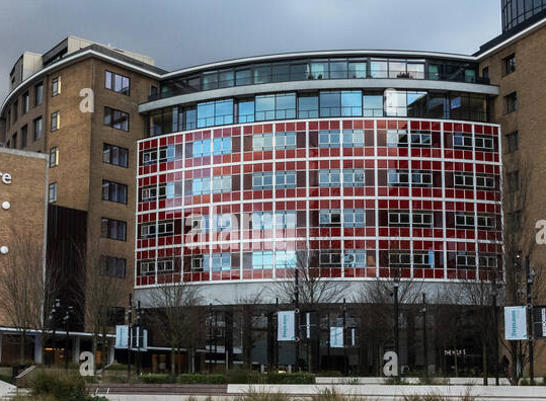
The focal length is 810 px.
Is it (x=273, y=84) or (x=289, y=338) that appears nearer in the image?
(x=289, y=338)

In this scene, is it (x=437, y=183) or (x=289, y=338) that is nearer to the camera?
(x=289, y=338)

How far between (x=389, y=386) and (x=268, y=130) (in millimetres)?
40417

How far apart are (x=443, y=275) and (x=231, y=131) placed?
20696 mm

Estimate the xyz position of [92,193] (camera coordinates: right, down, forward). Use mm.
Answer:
(-15177, -515, 67946)

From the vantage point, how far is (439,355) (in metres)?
61.3

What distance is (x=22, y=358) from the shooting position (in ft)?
173

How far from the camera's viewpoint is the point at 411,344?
60636 mm

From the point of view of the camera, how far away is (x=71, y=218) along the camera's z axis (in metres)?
66.2

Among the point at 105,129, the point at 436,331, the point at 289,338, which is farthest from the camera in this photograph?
the point at 105,129

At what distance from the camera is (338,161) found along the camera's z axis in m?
65.0

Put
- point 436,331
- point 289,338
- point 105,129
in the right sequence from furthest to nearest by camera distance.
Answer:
point 105,129, point 436,331, point 289,338

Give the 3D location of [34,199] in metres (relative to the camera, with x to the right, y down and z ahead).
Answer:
(-18.74, -0.02, 63.35)

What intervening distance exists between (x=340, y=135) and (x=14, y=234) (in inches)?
1044

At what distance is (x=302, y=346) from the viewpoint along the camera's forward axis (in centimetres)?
6100

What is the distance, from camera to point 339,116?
66.4 m

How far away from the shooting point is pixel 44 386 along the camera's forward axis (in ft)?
59.7

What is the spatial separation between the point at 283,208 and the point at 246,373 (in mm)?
31364

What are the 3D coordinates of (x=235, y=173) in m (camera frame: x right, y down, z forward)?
(-3.11, -2.12, 66.72)

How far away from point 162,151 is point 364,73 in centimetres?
1822

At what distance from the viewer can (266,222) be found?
64.7 meters

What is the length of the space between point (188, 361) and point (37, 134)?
26330mm
